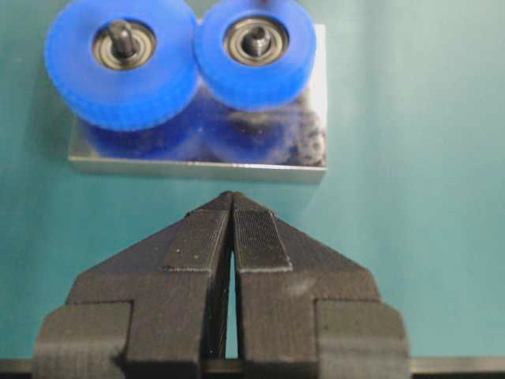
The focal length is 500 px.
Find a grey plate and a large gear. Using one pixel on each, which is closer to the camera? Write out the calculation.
Grey plate: at (198, 168), depth ~ 28.5 cm
Large gear: at (121, 63), depth ~ 25.8 cm
Depths: 25.8 < 28.5
Closer to the camera: large gear
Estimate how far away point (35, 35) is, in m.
0.34
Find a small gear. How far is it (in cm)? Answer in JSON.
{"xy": [257, 50], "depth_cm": 24.3}
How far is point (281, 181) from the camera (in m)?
0.30
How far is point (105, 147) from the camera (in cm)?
28.4
